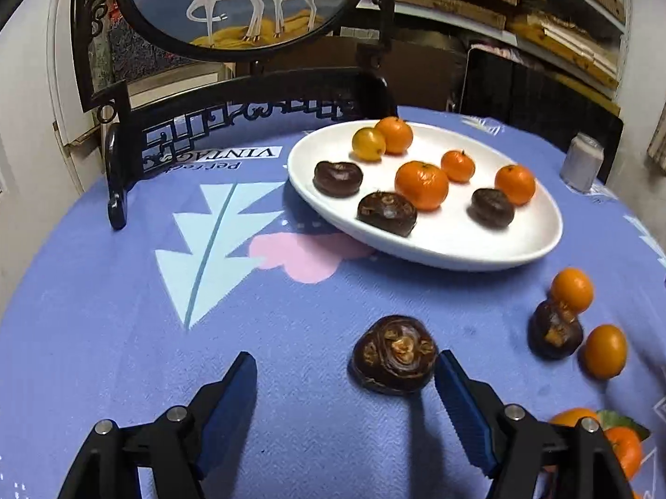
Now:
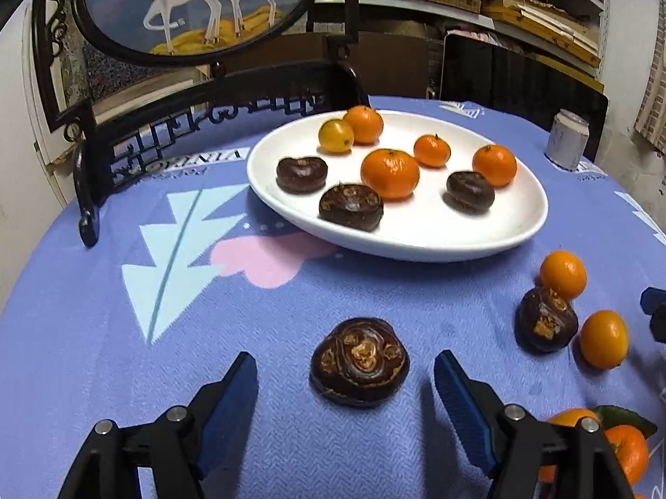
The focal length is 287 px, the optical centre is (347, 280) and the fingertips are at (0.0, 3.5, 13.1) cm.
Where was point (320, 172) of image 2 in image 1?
[356, 178]
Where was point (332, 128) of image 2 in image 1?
[366, 136]
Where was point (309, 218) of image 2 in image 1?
[349, 219]
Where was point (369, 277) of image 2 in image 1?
[401, 279]
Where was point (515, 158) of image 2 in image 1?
[535, 180]
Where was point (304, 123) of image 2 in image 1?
[338, 128]
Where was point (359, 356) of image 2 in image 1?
[399, 350]
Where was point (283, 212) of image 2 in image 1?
[325, 212]
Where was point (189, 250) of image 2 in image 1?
[226, 241]
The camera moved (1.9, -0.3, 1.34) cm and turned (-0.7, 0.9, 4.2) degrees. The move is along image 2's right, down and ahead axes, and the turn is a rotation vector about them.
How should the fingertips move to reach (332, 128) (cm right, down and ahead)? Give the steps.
In image 1: (366, 136)
Lens distortion: too large to triangulate
Depth by eye ≈ 25.1 cm
Right of the camera ≈ -1.4 cm
Down from the camera ≈ -14.8 cm
From the fingertips = (right, down, depth) - fingertips = (-1.4, -14.8, 25.1) - (0.0, 3.5, 13.1) = (-1.4, -18.3, 12.0) cm
Between the fingers? no
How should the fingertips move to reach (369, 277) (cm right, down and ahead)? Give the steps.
In image 1: (401, 279)
Lens distortion: small
Without the rotation = (401, 279) rotated by (0.7, -0.9, -4.2) degrees = (396, 272)
Parallax in x = 396 - 369 = 27 px
Pixels from centre = 396 - 347 = 49 px
Depth = (focal length × move right - pixels from centre × move ahead) / parallax = (287 × 1.9 - 49 × 1.34) / 27 = (545.3 - 65.66) / 27 = 479.64 / 27 = 17.8 cm
Right of the camera = (x - centre x) × depth / focal length = (369 - 347) × 17.8 / 287 = 1.4 cm
Down from the camera = (y - centre y) × depth / focal length = (277 - 280) × 17.8 / 287 = -0.2 cm
From the fingertips = (right, down, depth) - fingertips = (1.4, -0.2, 17.8) - (0.0, 3.5, 13.1) = (1.4, -3.7, 4.7) cm
Between the fingers? no
